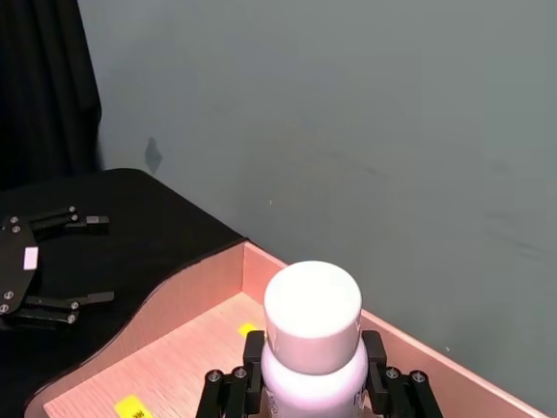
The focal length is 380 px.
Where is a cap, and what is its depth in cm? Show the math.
Pixel: (312, 299)
Endpoints: (312, 261), (312, 374)
Size in pixels = 374 − 261 = 113 px
Real size ≈ 4.0 cm
Distance from the camera = focal length × real size / size in pixels = 380 × 4.0 / 113 = 13.5 cm
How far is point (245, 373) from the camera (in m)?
0.141
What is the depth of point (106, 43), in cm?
76.2
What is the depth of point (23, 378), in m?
0.348
